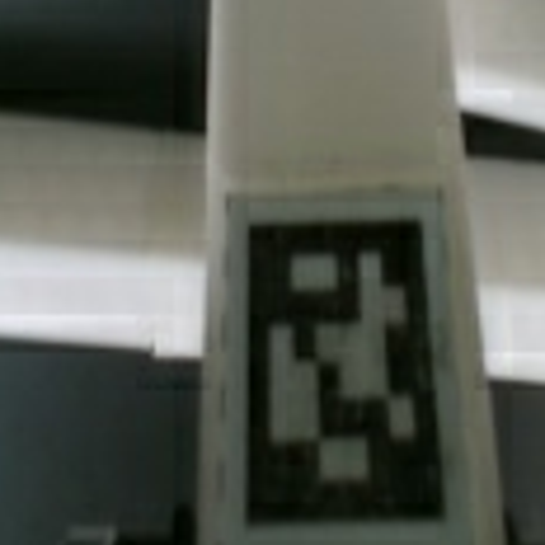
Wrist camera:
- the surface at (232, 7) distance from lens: 89 mm.
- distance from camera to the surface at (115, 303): 197 mm.
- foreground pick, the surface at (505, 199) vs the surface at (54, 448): The surface at (505, 199).
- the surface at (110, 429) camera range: 271 mm.
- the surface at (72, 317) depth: 199 mm.
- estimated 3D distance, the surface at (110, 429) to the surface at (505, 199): 146 mm.
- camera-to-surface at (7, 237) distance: 192 mm.
